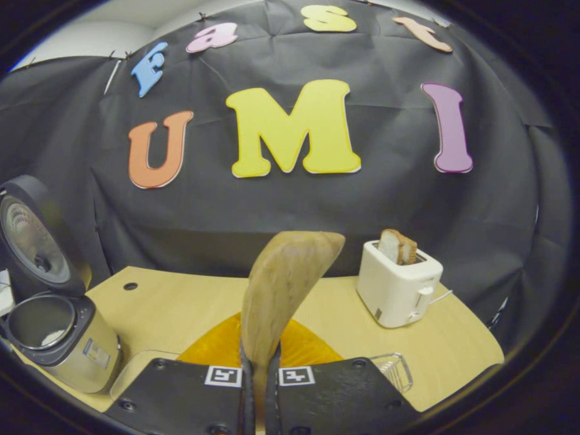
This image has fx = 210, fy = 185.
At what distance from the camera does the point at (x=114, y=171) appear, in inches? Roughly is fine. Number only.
25
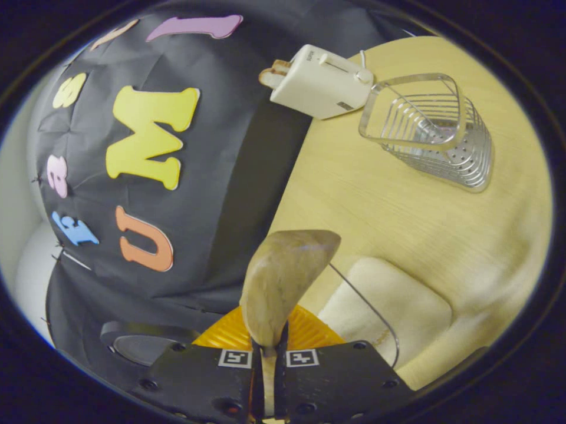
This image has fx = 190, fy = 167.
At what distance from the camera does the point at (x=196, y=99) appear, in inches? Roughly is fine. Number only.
16
